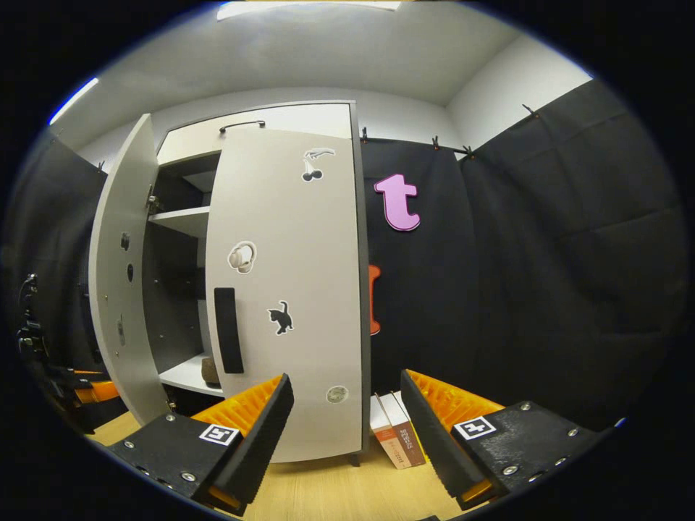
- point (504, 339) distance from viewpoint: 74.2 cm
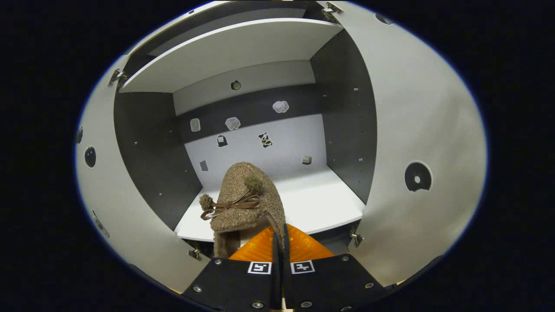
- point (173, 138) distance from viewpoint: 37.4 cm
